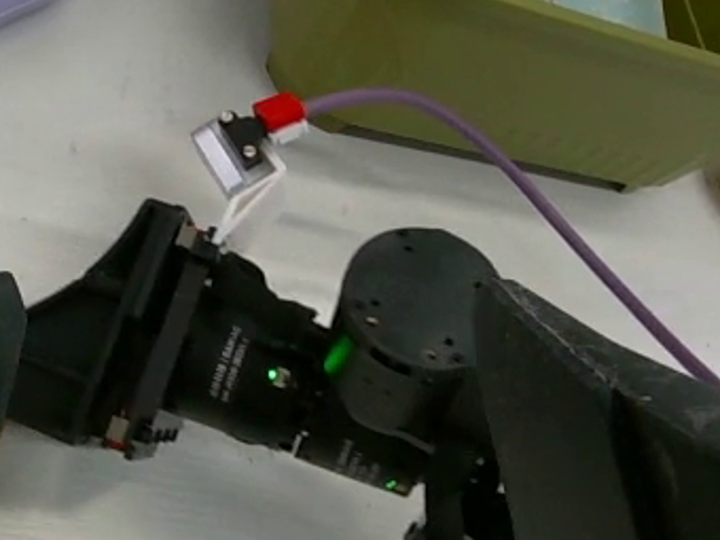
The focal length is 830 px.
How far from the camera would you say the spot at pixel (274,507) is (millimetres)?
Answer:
421
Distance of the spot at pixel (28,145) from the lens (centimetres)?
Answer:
43.3
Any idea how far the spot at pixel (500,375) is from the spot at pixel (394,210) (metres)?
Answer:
0.400
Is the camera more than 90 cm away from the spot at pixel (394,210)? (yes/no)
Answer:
No
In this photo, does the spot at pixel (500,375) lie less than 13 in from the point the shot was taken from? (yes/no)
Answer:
Yes
